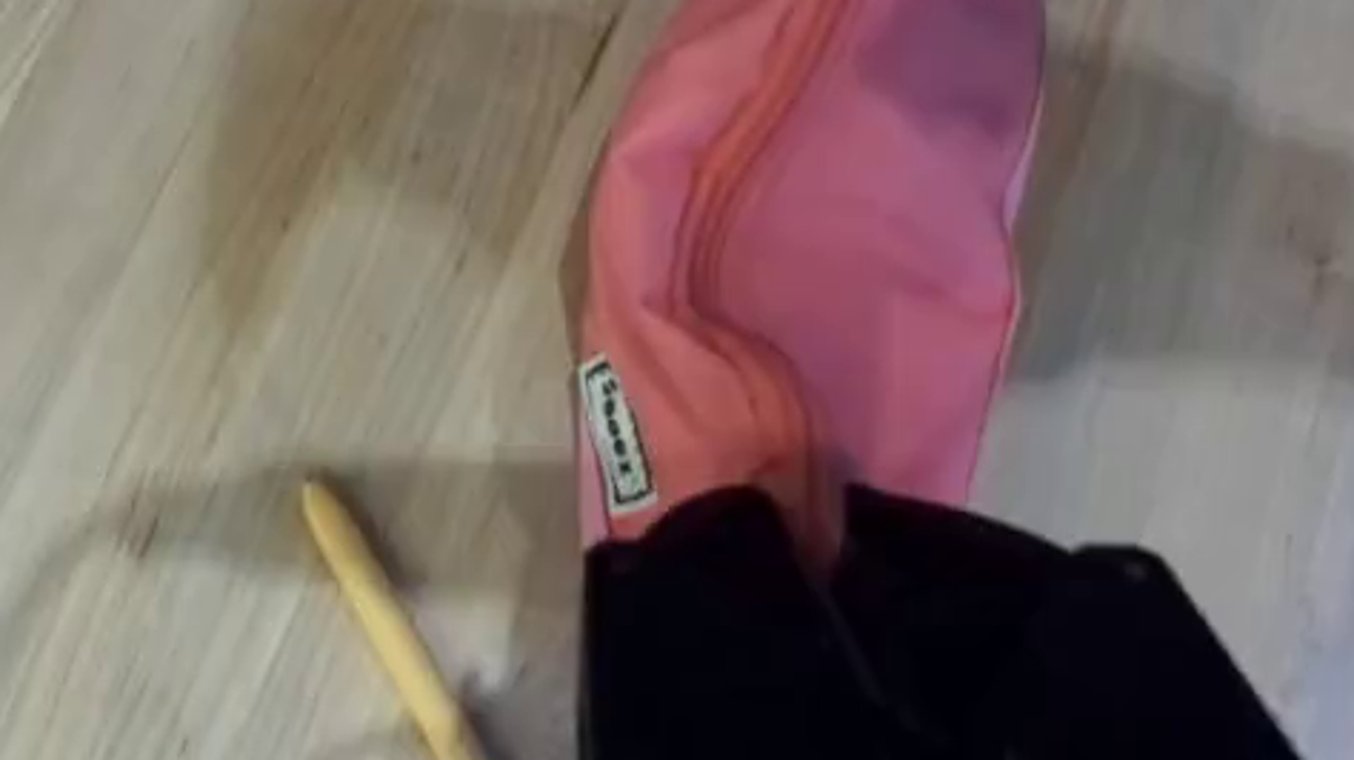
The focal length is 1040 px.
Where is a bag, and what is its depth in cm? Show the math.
Pixel: (815, 155)
Opposite edges: (594, 201), (1007, 234)
Size in the image = sqrt((1007 - 594)**2 + (234 - 201)**2) = 414 px
True size ~ 8.8 cm
Depth = focal length * true size / size in the image = 1040 * 8.8 / 414 = 22.1 cm
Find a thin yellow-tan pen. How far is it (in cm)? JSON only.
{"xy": [435, 710], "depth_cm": 24.8}
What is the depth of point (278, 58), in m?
0.283
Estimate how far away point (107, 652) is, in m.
0.253
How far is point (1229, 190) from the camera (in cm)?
29.4
